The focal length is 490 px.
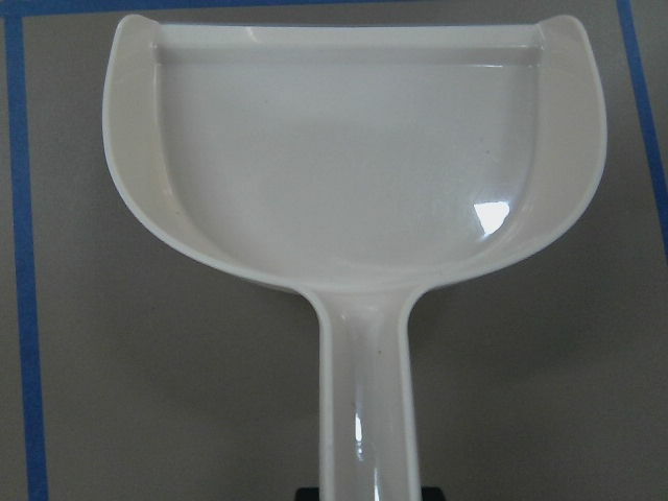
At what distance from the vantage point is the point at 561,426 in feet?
0.966

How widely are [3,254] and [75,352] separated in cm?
6.8

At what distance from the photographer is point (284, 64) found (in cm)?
26.1

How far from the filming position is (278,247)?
25.0 cm

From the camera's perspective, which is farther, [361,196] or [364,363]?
[361,196]

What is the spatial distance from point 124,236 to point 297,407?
13.9 centimetres

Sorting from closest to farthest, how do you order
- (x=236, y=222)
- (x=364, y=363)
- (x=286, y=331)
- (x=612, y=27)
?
(x=364, y=363) < (x=236, y=222) < (x=286, y=331) < (x=612, y=27)

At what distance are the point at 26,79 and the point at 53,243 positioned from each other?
3.86 inches

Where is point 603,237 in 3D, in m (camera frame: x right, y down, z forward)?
(0.173, -0.010, 0.312)

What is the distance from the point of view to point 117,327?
0.889ft

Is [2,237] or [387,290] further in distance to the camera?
[2,237]

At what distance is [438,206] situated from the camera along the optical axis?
0.256m

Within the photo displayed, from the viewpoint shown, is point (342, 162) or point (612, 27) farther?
point (612, 27)

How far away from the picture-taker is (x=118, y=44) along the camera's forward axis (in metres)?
0.242

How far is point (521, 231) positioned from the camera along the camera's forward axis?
23.8 cm

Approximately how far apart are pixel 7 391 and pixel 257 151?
18.7 centimetres

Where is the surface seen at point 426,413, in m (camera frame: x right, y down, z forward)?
(0.054, 0.094, 0.285)

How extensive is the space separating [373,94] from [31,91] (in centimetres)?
19.7

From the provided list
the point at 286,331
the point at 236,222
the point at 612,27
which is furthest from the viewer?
the point at 612,27

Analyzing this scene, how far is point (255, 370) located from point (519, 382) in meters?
0.158

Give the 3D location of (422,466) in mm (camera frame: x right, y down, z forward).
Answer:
(51, 124, 282)

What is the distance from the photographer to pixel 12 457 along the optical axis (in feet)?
0.844

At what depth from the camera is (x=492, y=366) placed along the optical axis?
0.293m
